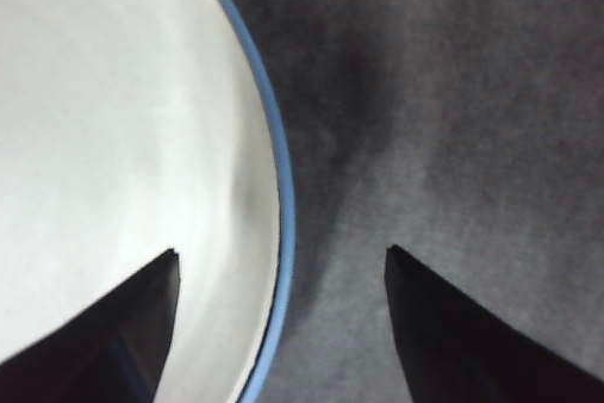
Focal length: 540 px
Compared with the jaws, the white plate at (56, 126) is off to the left.
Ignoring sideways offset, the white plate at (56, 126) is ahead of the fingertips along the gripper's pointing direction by 5 cm.
